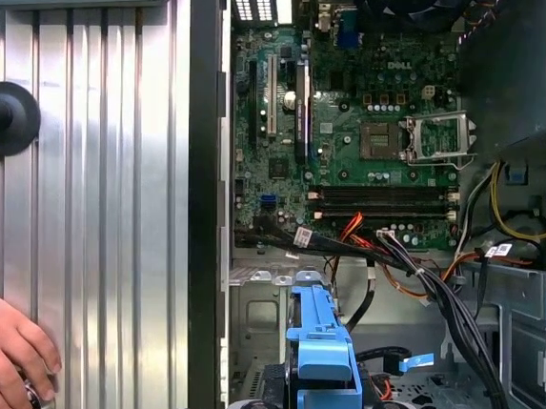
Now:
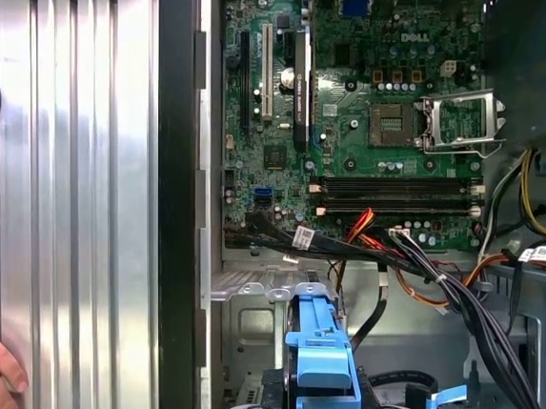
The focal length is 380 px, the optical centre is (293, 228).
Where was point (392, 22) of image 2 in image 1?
[379, 52]
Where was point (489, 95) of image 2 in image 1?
[462, 116]
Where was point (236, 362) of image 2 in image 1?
[244, 348]
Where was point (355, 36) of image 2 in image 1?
[348, 64]
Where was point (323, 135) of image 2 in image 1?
[320, 150]
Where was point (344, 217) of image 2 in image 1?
[338, 220]
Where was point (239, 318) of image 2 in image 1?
[247, 309]
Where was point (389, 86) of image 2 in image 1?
[377, 107]
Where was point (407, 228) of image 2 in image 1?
[392, 230]
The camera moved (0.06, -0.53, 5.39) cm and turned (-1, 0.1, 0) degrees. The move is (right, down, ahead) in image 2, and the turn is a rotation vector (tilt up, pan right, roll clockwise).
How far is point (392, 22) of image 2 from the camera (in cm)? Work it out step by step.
Same point in image 1: (379, 52)
Lens distortion: small
Without the rotation = (379, 52) rotated by (1, -0.1, 0) degrees = (379, 44)
Shift in y = 44 - 22 = 22 px
Pixels from centre = 44 - 228 = -184 px
Depth = (focal length * move down - pixels from centre * move ahead) / shift = (380 * (-0.53) - (-184) * 5.39) / 22 = (-201.4 - (-991.76)) / 22 = 790.36 / 22 = 35.9 cm
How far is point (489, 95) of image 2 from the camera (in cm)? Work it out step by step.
Same point in image 1: (462, 116)
Lens distortion: small
Without the rotation = (462, 116) rotated by (1, -0.1, 0) degrees = (462, 109)
Shift in x = 462 - 489 = -27 px
Pixels from centre = 462 - 293 = 169 px
Depth = (focal length * move right - pixels from centre * move ahead) / shift = (380 * 0.06 - 169 * 5.39) / (-27) = (22.8 - 910.91) / (-27) = -888.11 / (-27) = 32.9 cm
